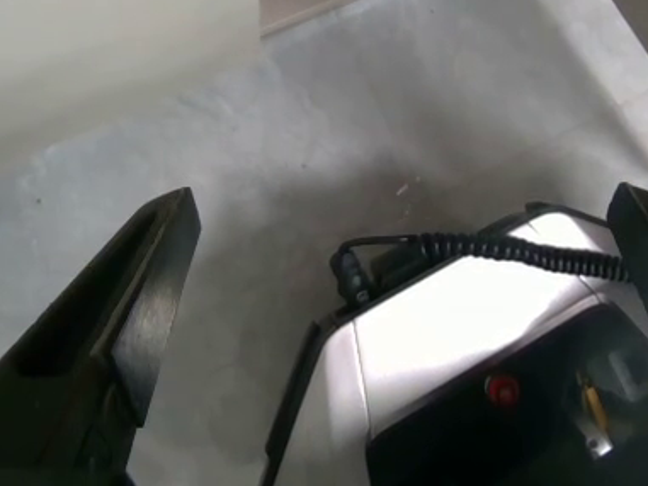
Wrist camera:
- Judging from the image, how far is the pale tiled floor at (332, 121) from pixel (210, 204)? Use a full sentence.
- From the pale tiled floor at (332, 121) to pixel (210, 204) it is 7.0 inches.
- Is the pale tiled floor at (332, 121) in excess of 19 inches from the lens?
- yes
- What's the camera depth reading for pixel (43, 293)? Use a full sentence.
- The depth of pixel (43, 293) is 25.6 inches.
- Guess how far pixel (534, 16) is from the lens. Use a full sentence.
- In camera coordinates, pixel (534, 16) has a depth of 27.6 inches.
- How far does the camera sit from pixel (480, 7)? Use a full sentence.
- The range from the camera to pixel (480, 7) is 27.3 inches.
